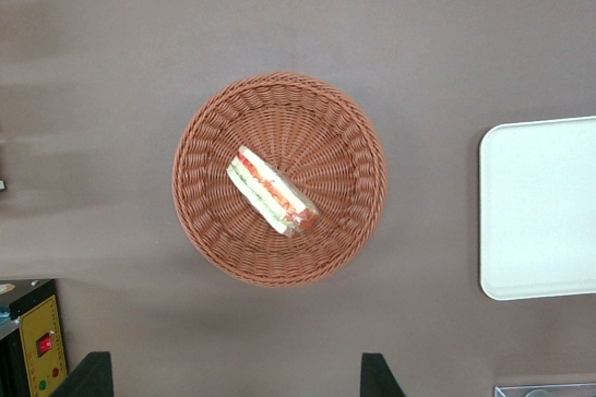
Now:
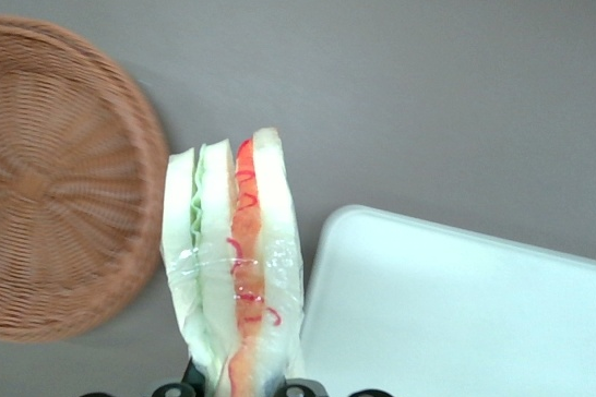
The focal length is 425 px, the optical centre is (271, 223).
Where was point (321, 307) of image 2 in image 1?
[490, 203]
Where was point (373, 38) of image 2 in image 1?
[476, 7]
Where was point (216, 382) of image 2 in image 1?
moved
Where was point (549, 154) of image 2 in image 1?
out of view
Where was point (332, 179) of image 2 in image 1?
[473, 113]
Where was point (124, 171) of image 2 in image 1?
[336, 153]
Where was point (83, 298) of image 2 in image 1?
[334, 245]
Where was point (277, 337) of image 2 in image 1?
moved
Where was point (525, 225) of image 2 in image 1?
out of view
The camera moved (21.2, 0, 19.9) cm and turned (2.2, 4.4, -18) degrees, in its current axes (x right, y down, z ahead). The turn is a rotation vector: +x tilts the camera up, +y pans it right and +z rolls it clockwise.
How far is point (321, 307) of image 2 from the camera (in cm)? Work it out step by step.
Same point in image 1: (490, 203)
Lens distortion: small
Corrected for the turn = (490, 203) rotated by (-2.2, -4.4, 18) degrees = (444, 281)
Disparity in x = 444 - 321 = 123 px
Pixels from centre = 444 - 271 = 173 px
Depth = (focal length × move right - pixels from centre × move ahead) / disparity = (425 × 21.2 - 173 × 19.9) / 123 = (9010 - 3442.7) / 123 = 5567.3 / 123 = 45.3 cm
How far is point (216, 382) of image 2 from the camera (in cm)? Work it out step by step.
Same point in image 1: it moved, so can't triangulate
Depth by eye ≈ 13.3 cm
